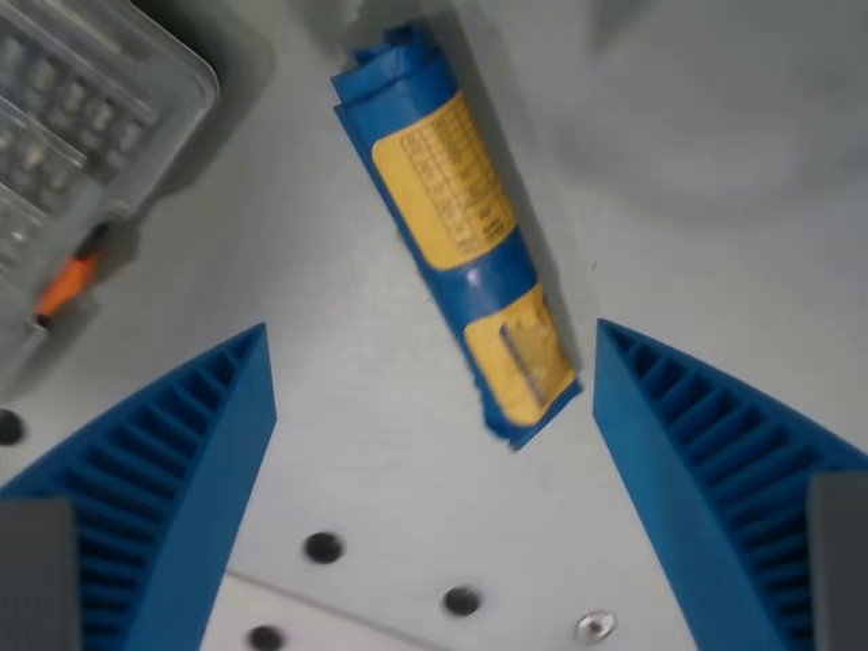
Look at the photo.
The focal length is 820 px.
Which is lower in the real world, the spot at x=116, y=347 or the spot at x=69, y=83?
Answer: spot at x=116, y=347
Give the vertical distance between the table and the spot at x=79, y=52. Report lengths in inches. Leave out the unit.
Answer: 0.8
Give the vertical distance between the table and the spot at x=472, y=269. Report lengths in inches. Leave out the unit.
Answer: 1.1
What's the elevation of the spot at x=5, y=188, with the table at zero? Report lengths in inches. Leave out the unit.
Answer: 0.8
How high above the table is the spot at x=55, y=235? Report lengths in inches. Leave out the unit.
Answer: 0.8
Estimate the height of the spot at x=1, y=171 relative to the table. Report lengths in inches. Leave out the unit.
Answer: 0.8
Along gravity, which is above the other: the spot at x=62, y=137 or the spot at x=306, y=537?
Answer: spot at x=62, y=137
